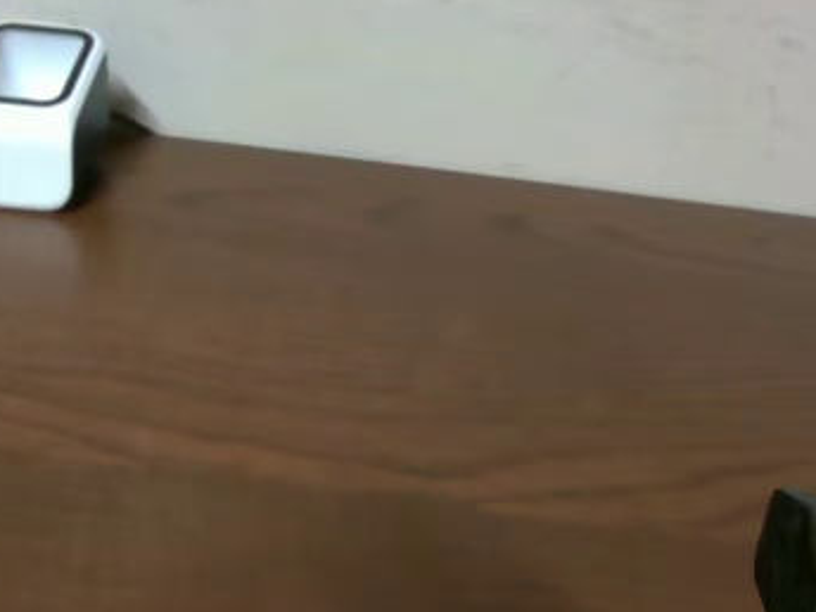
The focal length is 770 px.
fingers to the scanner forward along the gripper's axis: 38cm
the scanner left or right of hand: Left
